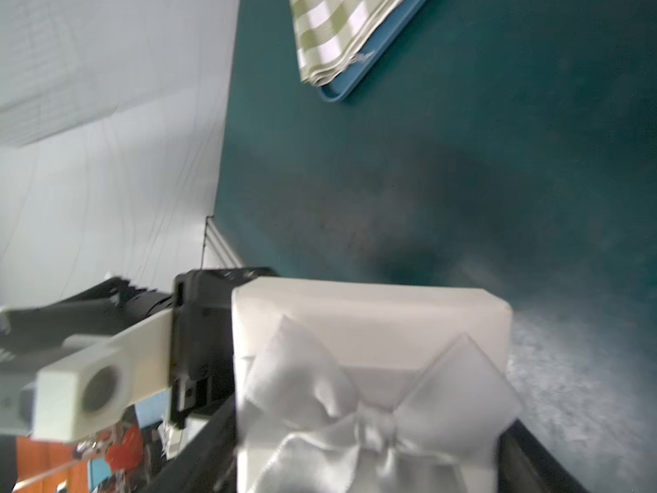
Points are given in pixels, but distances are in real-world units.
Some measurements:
direct distance the point at x=633, y=285–the point at x=174, y=148 - 0.729 metres
closest to lens, the point at x=517, y=454 or the point at x=174, y=148 - the point at x=517, y=454
the point at x=632, y=319 distance from viewpoint - 0.161 metres
depth reading for the point at x=633, y=285 - 0.160 metres
more distant: the point at x=336, y=318 or the point at x=71, y=121 - the point at x=71, y=121
the point at x=209, y=128 distance from viewpoint - 0.661 metres
